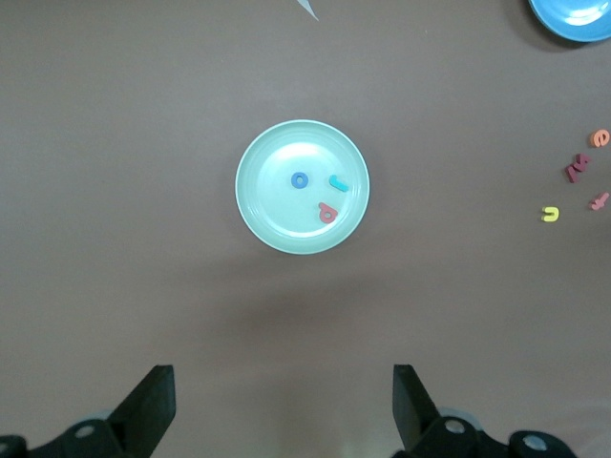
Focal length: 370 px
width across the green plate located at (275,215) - 7.8 in
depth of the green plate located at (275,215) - 22.5 in
